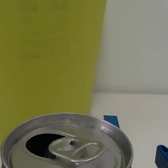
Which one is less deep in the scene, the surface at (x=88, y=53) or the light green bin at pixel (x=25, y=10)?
light green bin at pixel (x=25, y=10)
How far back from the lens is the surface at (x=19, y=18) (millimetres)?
205
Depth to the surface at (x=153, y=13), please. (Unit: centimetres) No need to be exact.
38
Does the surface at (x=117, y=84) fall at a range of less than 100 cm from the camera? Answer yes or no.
yes
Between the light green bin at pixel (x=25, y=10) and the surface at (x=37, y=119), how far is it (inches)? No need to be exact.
5
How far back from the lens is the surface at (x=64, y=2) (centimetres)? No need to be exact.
21
